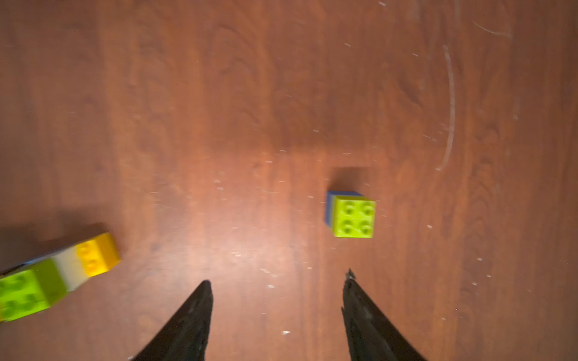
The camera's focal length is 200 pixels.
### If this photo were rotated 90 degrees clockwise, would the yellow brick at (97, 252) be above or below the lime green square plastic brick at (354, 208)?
Above

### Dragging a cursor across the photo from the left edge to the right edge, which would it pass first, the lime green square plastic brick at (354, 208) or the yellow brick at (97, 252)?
The yellow brick

